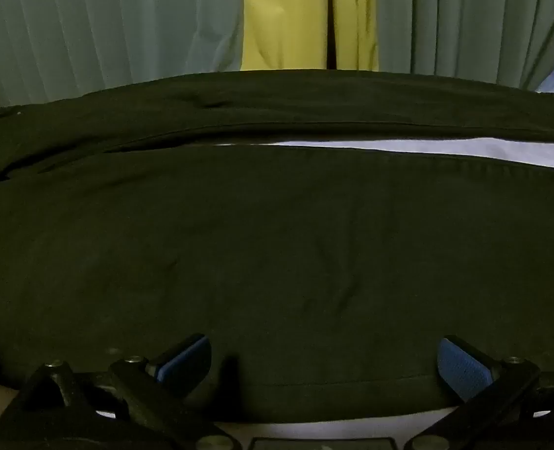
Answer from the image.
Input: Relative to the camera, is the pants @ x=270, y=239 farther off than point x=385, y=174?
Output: no
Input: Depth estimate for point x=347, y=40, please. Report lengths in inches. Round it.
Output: 36 in
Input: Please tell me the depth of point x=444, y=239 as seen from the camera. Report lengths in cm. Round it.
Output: 18 cm
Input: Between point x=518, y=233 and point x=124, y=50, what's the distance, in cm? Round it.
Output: 114 cm
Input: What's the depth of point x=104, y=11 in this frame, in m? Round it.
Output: 0.88 m
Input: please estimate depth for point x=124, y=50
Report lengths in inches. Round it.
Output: 38 in
